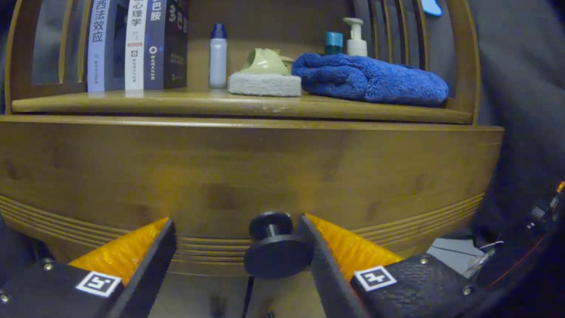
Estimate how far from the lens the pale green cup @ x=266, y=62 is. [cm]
22.0 centimeters.
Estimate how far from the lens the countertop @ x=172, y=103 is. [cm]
14.9 centimeters.
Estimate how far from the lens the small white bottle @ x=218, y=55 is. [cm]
37.3 centimeters.
